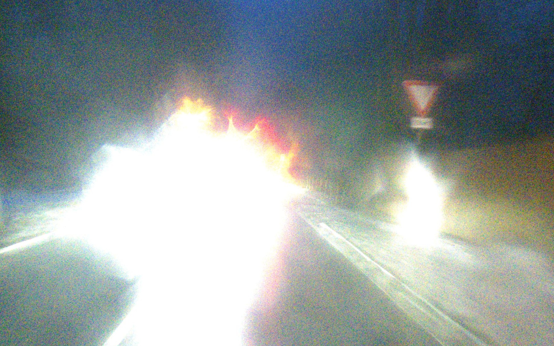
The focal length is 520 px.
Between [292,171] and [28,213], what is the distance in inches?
2053

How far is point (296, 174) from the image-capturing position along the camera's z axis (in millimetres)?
55467

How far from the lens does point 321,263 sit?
878 cm

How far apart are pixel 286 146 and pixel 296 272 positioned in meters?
47.6

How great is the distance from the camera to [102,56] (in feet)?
114

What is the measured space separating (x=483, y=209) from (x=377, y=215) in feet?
19.4

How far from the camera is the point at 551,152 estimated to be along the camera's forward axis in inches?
333

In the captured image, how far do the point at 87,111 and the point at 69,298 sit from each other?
42327 millimetres

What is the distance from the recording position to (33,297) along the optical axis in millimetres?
6254

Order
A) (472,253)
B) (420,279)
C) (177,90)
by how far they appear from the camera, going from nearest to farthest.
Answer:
(420,279)
(472,253)
(177,90)

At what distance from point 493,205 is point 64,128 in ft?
142

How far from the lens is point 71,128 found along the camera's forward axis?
4690 cm

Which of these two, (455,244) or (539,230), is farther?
(455,244)

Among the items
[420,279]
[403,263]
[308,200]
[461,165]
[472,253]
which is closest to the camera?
[420,279]

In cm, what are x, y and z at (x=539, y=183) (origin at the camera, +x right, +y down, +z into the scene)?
(436, 17, 878)

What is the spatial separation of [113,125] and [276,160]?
24741mm

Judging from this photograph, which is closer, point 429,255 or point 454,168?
point 429,255

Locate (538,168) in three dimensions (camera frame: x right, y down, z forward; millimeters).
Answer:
(4383, -71, 8859)

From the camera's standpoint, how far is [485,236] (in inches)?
410

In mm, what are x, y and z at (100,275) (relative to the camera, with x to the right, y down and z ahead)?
(-2564, 1418, 7586)

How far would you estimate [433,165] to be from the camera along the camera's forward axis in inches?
554

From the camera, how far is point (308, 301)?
6.30 meters

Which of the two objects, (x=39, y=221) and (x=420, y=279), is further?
(x=39, y=221)
